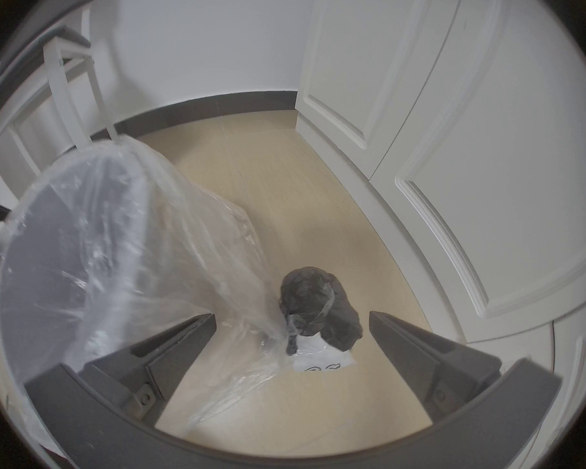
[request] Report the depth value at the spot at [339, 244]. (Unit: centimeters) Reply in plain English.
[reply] The z-distance from the camera to the spot at [339, 244] is 36.6 cm.
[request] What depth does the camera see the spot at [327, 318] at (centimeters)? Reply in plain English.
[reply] The camera sees the spot at [327, 318] at a depth of 13.9 cm.
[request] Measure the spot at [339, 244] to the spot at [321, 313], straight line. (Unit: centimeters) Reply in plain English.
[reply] The direct distance between the spot at [339, 244] and the spot at [321, 313] works out to 24.2 cm.
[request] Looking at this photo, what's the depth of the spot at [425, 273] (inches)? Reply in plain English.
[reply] From the viewpoint of this photo, the spot at [425, 273] is 11.4 in away.
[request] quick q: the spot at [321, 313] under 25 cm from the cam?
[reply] yes
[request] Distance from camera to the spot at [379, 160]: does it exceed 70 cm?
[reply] no
